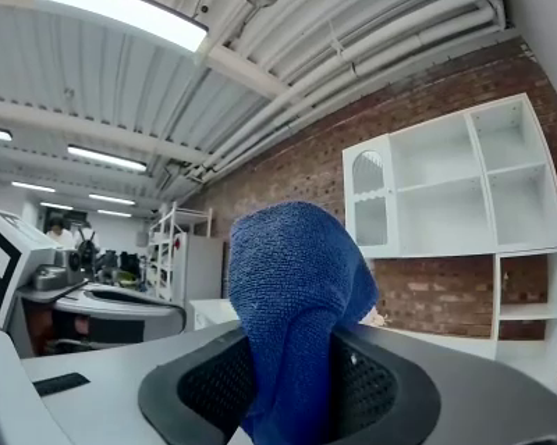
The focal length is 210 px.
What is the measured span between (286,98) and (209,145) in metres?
1.947

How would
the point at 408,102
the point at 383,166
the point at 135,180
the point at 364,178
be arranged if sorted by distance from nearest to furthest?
the point at 383,166 → the point at 364,178 → the point at 408,102 → the point at 135,180

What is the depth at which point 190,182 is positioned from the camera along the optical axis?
3791 mm

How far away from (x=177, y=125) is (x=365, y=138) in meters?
2.444

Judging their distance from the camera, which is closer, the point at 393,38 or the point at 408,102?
the point at 393,38

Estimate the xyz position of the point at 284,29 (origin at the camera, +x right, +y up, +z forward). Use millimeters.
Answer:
(28, 1484, 1274)

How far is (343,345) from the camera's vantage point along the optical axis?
7.9 cm

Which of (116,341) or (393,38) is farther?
(393,38)

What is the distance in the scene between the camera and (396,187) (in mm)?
922

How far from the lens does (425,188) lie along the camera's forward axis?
0.840 m

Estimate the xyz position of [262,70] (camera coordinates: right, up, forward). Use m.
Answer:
(-0.159, 1.367, 1.641)

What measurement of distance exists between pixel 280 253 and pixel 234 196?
9.503 feet

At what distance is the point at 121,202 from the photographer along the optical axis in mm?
4659

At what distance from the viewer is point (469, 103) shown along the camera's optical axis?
2.813 ft

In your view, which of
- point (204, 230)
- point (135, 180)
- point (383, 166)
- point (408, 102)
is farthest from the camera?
point (135, 180)

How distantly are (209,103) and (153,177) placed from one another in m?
2.853

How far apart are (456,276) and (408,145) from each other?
76.0cm

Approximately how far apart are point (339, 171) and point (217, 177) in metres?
2.446

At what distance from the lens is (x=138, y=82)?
176.2 cm

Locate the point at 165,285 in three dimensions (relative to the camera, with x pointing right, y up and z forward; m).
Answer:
(-1.808, -1.009, 3.089)

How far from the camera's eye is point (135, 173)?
405.8cm

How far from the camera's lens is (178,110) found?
2.247 m

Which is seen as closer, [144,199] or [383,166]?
[383,166]
